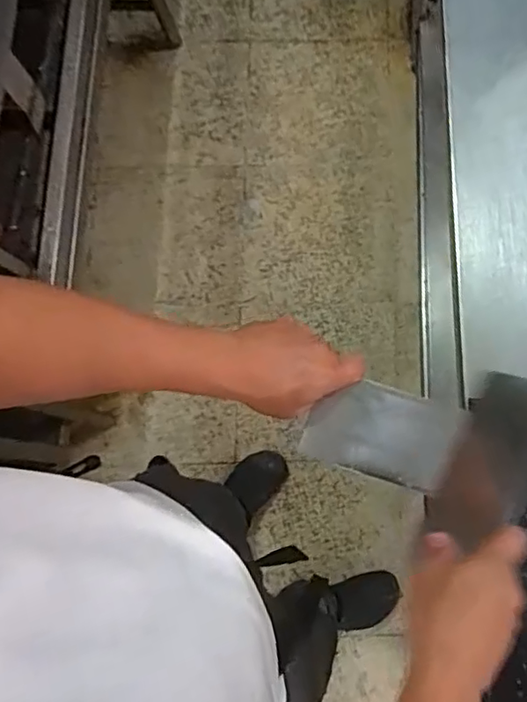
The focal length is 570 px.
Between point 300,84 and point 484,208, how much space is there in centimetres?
124.7

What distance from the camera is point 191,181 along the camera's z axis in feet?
5.391

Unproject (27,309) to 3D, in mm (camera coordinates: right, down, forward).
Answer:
(-148, -28, 431)

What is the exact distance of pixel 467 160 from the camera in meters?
0.612

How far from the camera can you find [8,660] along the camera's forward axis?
0.261 metres

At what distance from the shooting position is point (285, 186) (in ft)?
5.296

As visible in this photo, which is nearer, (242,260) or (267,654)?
(267,654)

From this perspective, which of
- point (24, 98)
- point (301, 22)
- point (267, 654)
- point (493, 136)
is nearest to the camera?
point (267, 654)

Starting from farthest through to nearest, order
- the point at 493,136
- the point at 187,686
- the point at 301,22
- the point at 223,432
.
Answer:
1. the point at 301,22
2. the point at 223,432
3. the point at 493,136
4. the point at 187,686

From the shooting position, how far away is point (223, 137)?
1666 mm

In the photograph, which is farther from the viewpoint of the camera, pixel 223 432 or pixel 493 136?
pixel 223 432

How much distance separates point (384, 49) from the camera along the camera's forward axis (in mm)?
1616

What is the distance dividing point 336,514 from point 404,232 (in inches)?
29.39

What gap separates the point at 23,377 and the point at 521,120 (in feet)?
1.869

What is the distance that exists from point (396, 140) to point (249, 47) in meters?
0.548

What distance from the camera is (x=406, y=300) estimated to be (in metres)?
1.440

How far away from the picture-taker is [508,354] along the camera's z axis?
543 mm

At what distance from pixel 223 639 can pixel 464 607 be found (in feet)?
0.568

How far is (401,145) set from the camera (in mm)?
1499

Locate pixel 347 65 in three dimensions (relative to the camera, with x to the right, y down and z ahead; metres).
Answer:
(0.266, -0.827, 1.646)

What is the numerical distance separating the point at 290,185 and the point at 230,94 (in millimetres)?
326

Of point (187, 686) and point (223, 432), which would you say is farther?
point (223, 432)

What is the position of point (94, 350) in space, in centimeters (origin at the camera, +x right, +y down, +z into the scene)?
(-11.1, 0.0, 44.8)
